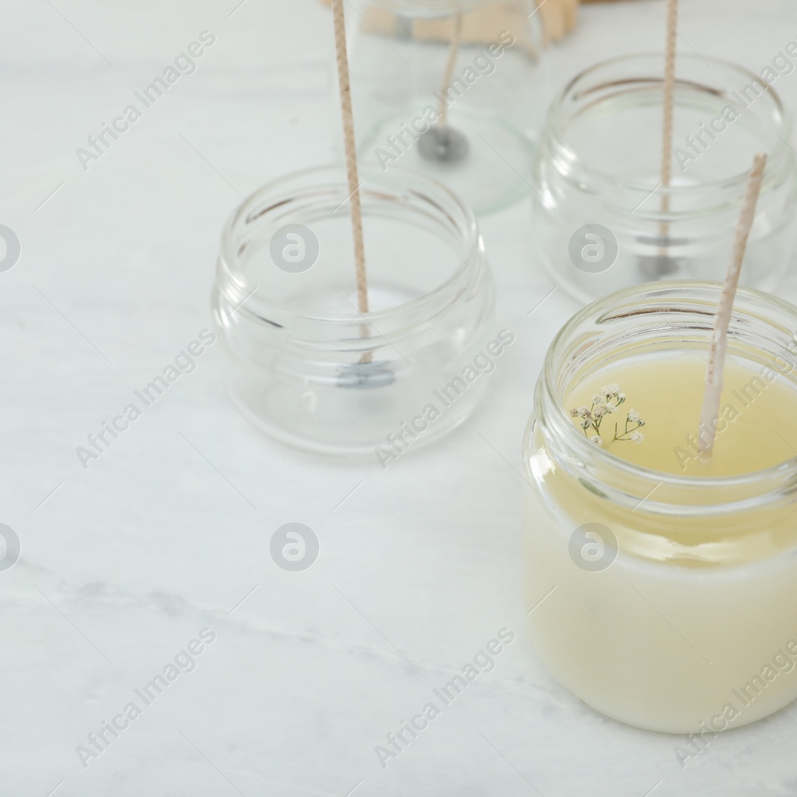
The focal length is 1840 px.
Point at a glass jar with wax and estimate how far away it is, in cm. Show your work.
Pixel: (681, 519)
Endpoints: (674, 730), (699, 286)
Apparent size = √((699 - 674)² + (730 - 286)²) = 445 px
Physical size ≈ 9.8 cm
Distance = focal length × physical size / apparent size = 1840 × 9.8 / 445 = 40.5 cm
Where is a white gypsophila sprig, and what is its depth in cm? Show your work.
Pixel: (605, 410)
Endpoints: (571, 408), (643, 436)
Apparent size = √((643 - 571)² + (436 - 408)²) = 77 px
Physical size ≈ 1.7 cm
Distance = focal length × physical size / apparent size = 1840 × 1.7 / 77 = 40.6 cm
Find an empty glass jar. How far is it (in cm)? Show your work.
Pixel: (325, 325)
Endpoints: (246, 199), (461, 418)
Apparent size = √((461 - 246)² + (418 - 199)²) = 307 px
Physical size ≈ 8.2 cm
Distance = focal length × physical size / apparent size = 1840 × 8.2 / 307 = 49.1 cm
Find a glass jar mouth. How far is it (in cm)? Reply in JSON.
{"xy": [701, 316], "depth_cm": 42.5}
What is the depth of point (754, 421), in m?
0.418
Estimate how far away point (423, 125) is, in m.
0.577
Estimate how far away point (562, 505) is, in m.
0.401
